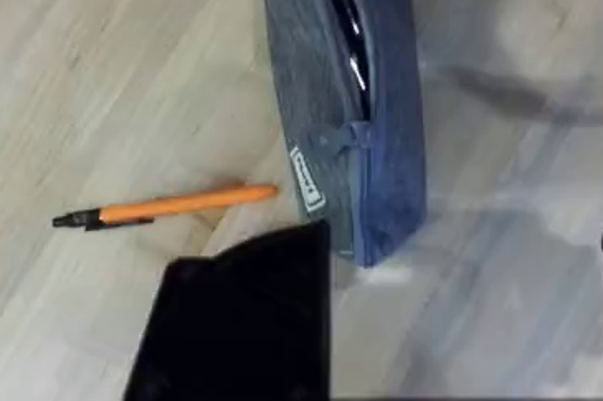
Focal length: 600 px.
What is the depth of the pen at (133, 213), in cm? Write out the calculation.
Physical size ≈ 14.6 cm
Opposite edges: (53, 225), (275, 194)
Size in the image = √((275 - 53)² + (225 - 194)²) = 224 px
Distance from the camera = focal length × physical size / size in the image = 600 × 14.6 / 224 = 39.1 cm
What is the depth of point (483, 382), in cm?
36.4
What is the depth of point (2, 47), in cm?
41.5
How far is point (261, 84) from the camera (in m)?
0.398
